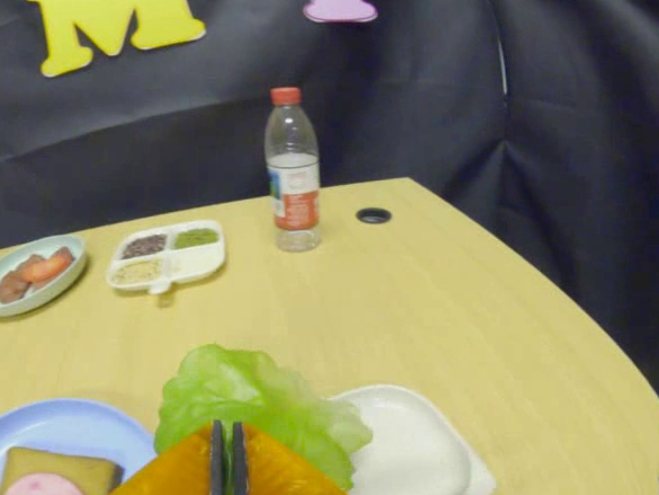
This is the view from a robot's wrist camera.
Tell me how far into the scene the wooden table at pixel (x=415, y=308) sits, measured from the camera.

I'd say 38.0 centimetres.

Checking: how far is the white tray at pixel (x=415, y=449) from my camera right now?

21.4 centimetres or so.

Looking at this photo, what's the depth of the pale green plate at pixel (x=29, y=274)?

Close to 40.0 centimetres.

depth of the blue plate at pixel (x=43, y=425)

Close to 18.9 centimetres.

In this photo, does the surface at (x=411, y=202) lie less than 40 centimetres from the point the shot was taken from?

No

How much more depth does the surface at (x=148, y=232) have than the surface at (x=435, y=398)?

Depth difference is 25.0 centimetres.

